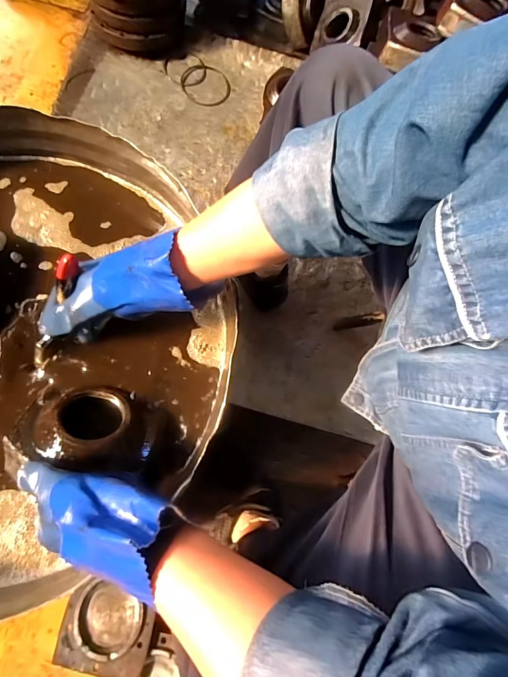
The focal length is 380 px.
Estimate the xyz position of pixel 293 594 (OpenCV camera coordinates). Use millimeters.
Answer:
(26, 190, 309)

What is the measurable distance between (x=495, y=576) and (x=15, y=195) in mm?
658

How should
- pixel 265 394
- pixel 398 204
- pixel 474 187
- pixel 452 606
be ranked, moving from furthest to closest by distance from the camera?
pixel 265 394 > pixel 452 606 > pixel 398 204 > pixel 474 187

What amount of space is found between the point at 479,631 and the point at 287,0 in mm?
1279

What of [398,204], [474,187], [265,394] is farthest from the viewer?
[265,394]

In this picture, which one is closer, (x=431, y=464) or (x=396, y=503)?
(x=431, y=464)

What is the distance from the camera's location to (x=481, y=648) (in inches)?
10.50

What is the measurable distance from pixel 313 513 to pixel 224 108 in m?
0.972

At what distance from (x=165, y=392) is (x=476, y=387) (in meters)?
0.360

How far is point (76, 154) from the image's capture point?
529 millimetres

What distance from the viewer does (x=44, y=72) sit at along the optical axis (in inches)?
35.17

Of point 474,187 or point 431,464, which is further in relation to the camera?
point 431,464

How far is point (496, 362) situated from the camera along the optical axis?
254mm

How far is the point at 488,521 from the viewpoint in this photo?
0.252 metres

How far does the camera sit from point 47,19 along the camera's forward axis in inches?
36.07

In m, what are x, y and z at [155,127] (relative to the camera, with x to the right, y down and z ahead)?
(-0.254, -0.540, 0.897)

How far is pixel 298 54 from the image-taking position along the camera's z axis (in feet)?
3.437

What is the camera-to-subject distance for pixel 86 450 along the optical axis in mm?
407

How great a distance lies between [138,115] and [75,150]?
46.4 centimetres

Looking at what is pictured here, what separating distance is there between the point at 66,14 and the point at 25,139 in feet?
2.528

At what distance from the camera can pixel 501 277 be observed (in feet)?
0.740

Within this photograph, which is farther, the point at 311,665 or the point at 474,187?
the point at 311,665

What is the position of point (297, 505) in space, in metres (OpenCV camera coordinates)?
(0.071, 0.306, 0.753)
